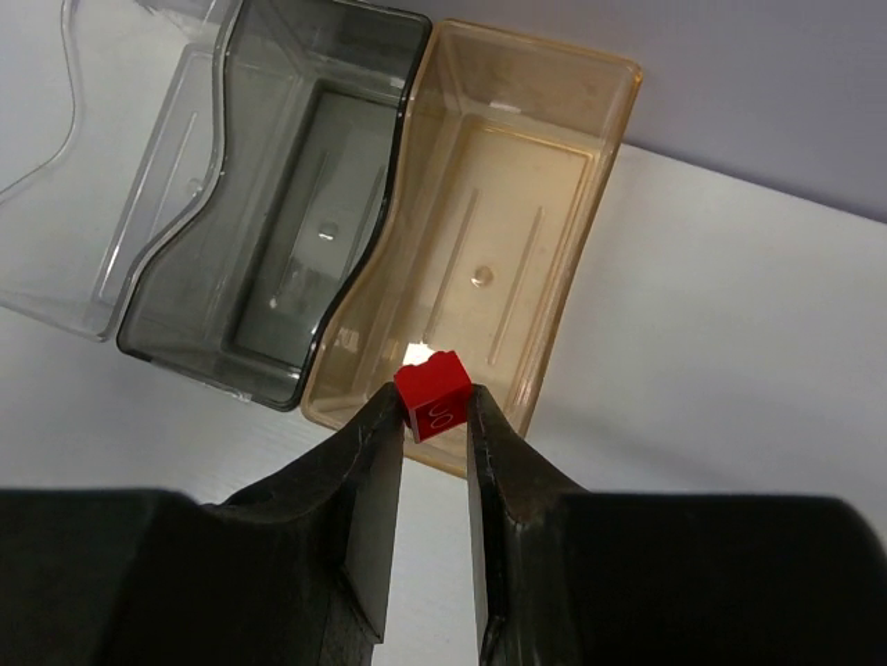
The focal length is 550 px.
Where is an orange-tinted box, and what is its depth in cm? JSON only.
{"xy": [501, 249], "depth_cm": 25.8}
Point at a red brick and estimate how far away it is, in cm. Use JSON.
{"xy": [433, 393], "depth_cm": 13.4}
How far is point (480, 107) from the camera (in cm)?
25.8
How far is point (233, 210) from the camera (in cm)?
25.8
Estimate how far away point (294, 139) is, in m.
0.277
